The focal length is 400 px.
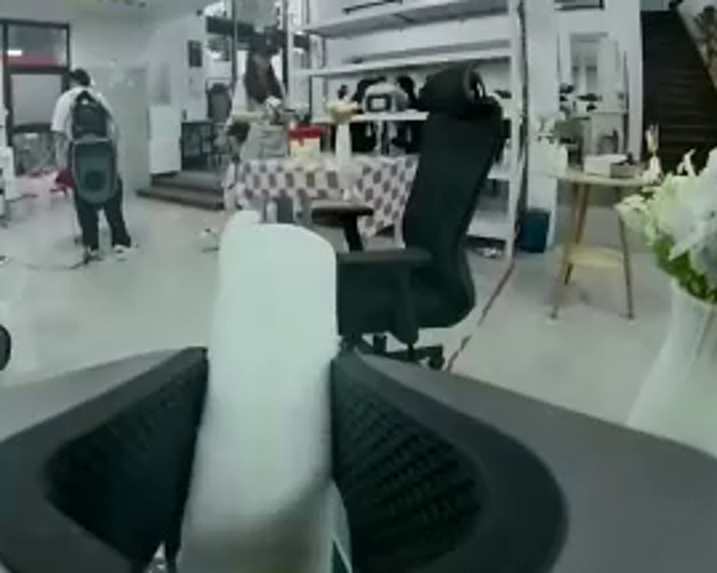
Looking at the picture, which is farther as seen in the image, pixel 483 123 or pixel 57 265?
pixel 57 265

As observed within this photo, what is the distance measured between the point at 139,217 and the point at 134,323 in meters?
2.344

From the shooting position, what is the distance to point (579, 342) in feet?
6.236

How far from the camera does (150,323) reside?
1956 millimetres

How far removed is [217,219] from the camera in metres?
3.773

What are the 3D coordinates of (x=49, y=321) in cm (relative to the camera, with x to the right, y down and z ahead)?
(-162.5, 28.4, 183.2)

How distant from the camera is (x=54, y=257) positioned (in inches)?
101.53

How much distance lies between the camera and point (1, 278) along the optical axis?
2.153m

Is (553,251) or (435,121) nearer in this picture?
(435,121)

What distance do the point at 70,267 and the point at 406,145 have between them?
312.9cm

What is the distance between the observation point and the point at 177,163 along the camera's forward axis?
4779 mm

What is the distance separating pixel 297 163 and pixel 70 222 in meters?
2.894

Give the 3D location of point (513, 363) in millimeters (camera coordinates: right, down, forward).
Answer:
(660, 345, 1786)

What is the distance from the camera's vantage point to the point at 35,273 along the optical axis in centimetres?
232.1

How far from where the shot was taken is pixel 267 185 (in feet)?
6.876

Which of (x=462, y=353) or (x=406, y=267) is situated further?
(x=462, y=353)

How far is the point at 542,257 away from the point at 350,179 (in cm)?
179.4
